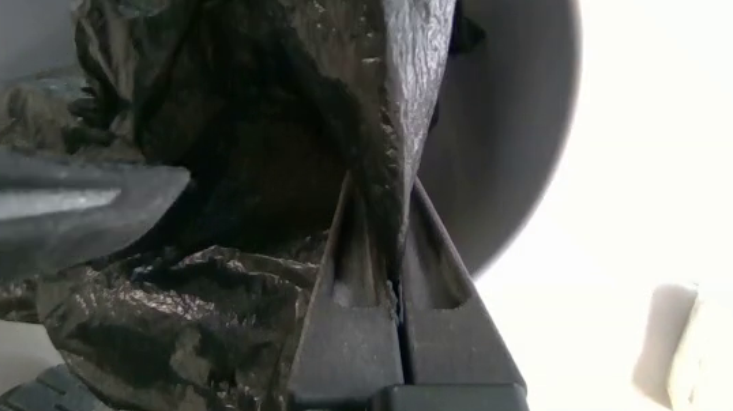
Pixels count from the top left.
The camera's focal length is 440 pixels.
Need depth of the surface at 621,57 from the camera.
Looking through the camera, the surface at 621,57 is about 405 mm away.

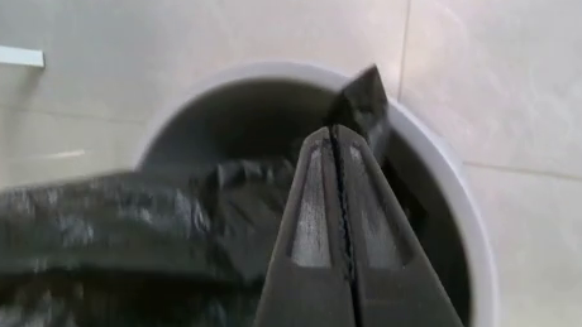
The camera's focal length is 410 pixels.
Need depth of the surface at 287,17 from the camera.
Looking through the camera, the surface at 287,17 is about 437 mm away.

